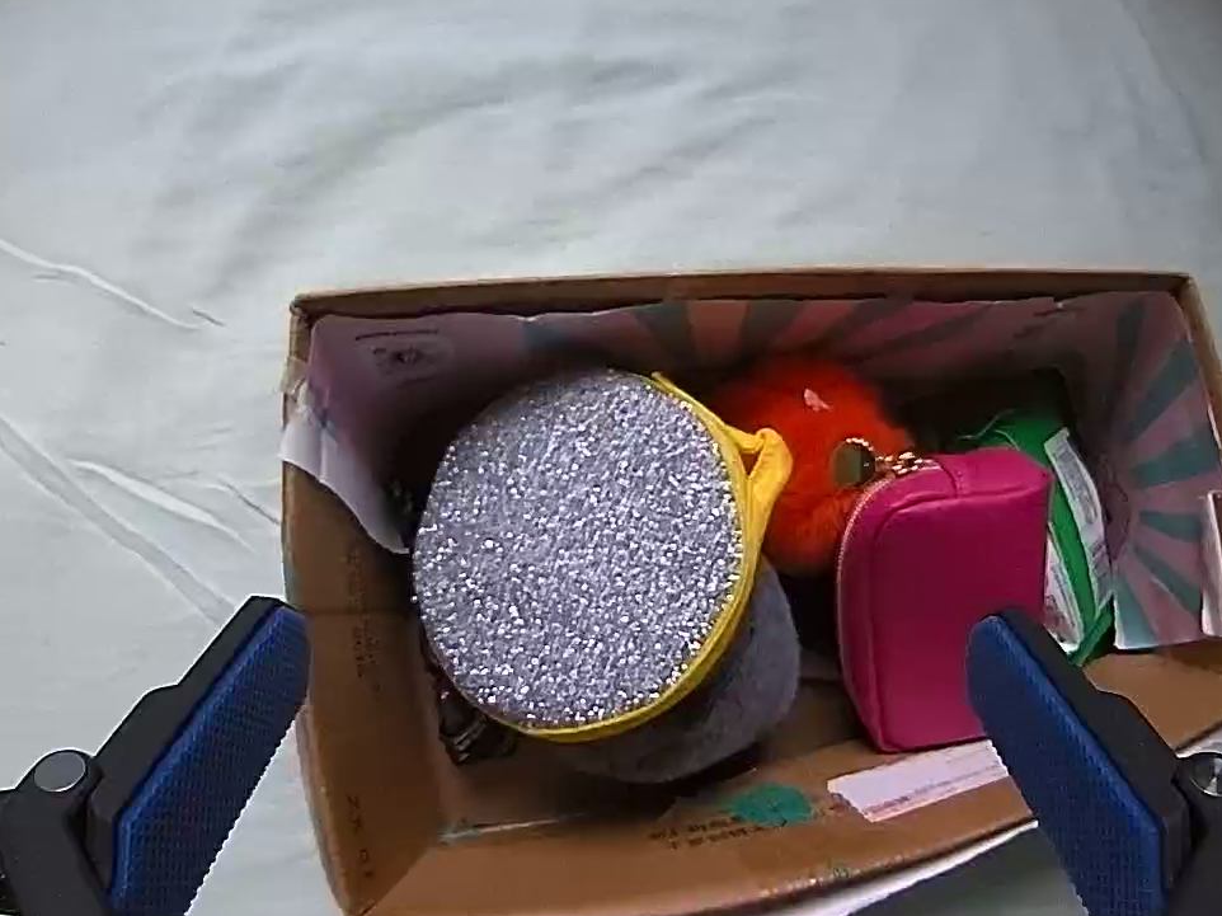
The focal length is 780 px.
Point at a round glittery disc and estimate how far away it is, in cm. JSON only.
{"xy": [579, 521], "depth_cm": 20.0}
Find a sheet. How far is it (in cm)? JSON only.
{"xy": [333, 97], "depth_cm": 35.4}
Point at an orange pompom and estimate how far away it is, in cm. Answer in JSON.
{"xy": [813, 402], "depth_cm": 24.6}
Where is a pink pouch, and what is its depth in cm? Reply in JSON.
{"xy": [946, 545], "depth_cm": 21.4}
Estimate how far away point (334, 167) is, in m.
0.340
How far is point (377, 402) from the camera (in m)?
0.253
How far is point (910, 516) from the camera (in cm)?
21.5
